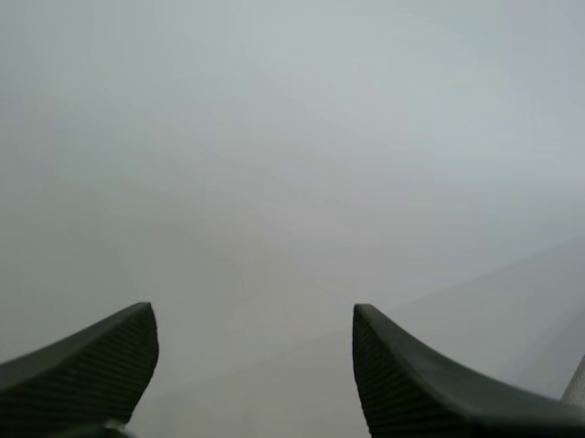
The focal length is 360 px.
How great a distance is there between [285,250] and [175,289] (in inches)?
4.45

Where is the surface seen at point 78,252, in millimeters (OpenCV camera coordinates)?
(-202, 28, 328)

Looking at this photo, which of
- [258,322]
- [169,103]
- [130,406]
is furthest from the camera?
[258,322]

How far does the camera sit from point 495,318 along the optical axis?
1.181ft

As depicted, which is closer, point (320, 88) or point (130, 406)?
point (130, 406)

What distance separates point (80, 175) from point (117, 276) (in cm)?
9.8

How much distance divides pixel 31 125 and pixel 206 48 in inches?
6.62

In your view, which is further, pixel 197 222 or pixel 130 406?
pixel 197 222

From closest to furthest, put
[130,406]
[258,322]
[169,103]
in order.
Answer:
[130,406]
[169,103]
[258,322]

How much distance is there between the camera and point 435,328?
360 millimetres

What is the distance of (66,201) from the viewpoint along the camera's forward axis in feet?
1.049

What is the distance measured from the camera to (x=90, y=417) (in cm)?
8.2

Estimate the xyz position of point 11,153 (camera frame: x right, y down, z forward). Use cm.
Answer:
(-25.1, -6.1, 31.1)

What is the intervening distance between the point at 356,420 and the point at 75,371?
14.75 inches

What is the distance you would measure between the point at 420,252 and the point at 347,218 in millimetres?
79

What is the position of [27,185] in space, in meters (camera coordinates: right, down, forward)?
(-0.240, -0.033, 0.316)

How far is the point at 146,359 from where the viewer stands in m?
0.109

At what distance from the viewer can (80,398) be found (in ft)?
0.257

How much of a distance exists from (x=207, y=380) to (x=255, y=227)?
0.169 meters

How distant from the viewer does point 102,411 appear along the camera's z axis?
0.087 meters

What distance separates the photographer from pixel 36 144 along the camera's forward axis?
12.25 inches

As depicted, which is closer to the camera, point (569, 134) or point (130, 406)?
point (130, 406)

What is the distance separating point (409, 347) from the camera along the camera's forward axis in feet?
0.270
